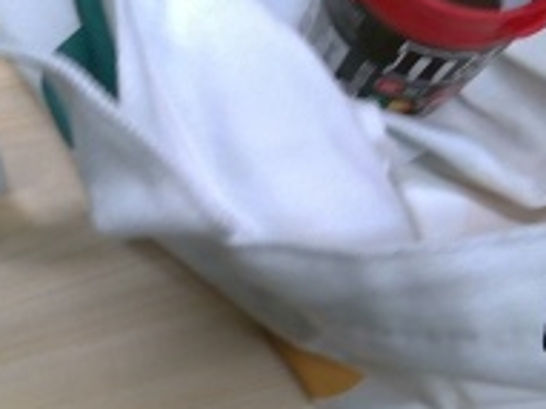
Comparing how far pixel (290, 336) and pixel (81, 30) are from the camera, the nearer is pixel (290, 336).
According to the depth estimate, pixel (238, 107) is 6 inches from the camera.
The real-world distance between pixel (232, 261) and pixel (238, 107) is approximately 2 inches.
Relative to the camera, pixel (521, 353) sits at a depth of 5 inches.
